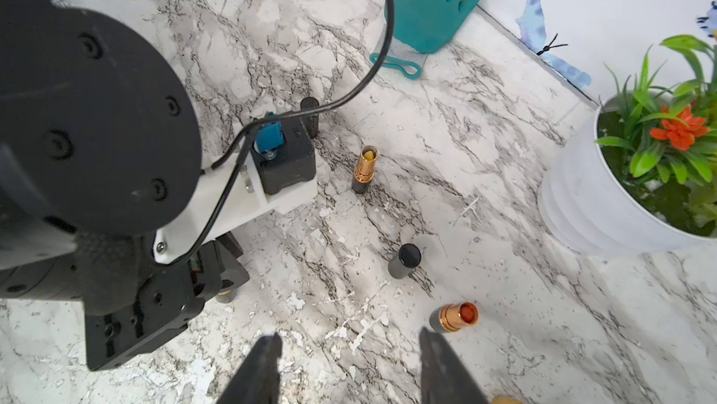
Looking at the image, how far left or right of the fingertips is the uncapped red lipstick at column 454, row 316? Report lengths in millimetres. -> It's 85 millimetres to the right.
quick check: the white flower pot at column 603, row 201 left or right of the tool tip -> Looks like right.
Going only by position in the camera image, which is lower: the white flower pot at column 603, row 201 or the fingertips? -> In the camera image, the fingertips appear lower than the white flower pot at column 603, row 201.
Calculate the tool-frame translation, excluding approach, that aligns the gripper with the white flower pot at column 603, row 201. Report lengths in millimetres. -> It's 207 millimetres to the right and 61 millimetres down.
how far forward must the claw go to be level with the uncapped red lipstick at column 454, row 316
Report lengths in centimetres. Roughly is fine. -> Approx. 12 centimetres.
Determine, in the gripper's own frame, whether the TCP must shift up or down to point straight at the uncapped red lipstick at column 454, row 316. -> It's down.
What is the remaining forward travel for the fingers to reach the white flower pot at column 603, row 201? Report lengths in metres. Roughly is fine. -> Still 0.17 metres.
